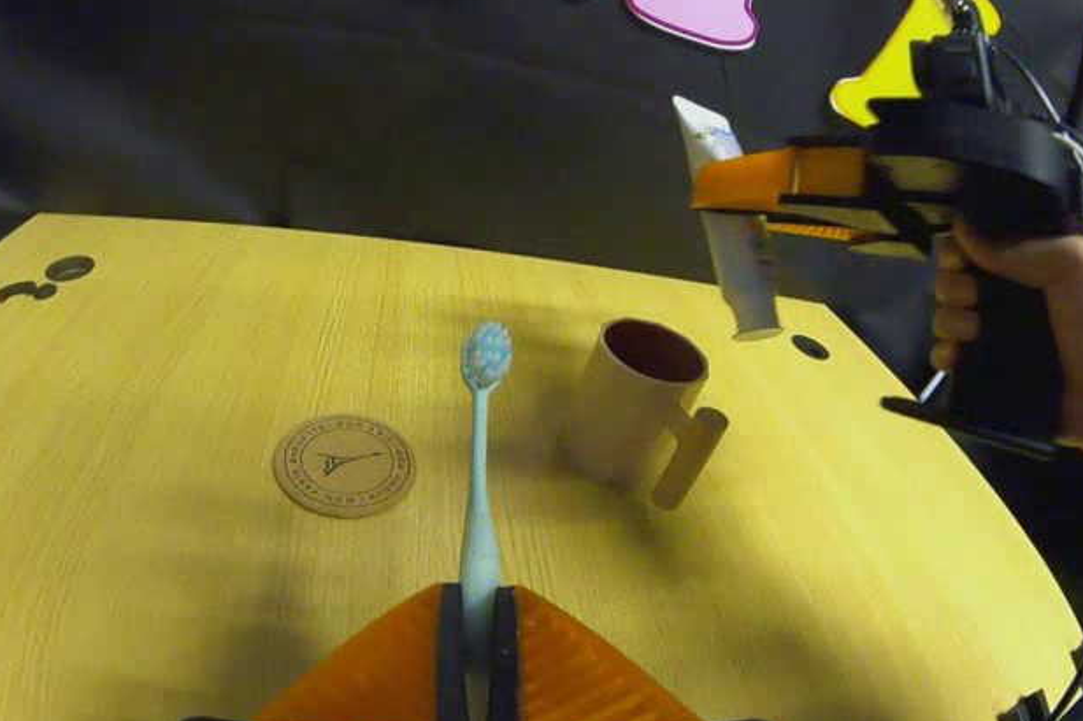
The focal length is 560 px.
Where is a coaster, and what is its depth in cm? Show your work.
Location: (344, 465)
Opposite edges: (271, 466), (415, 466)
Size in the image = 415 − 271 = 144 px
Physical size ≈ 8.9 cm
Distance = focal length × physical size / size in the image = 560 × 8.9 / 144 = 34.6 cm
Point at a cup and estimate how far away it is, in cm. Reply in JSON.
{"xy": [639, 404], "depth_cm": 32.1}
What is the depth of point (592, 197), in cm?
58.0
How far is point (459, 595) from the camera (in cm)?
13.0
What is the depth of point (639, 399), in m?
0.32
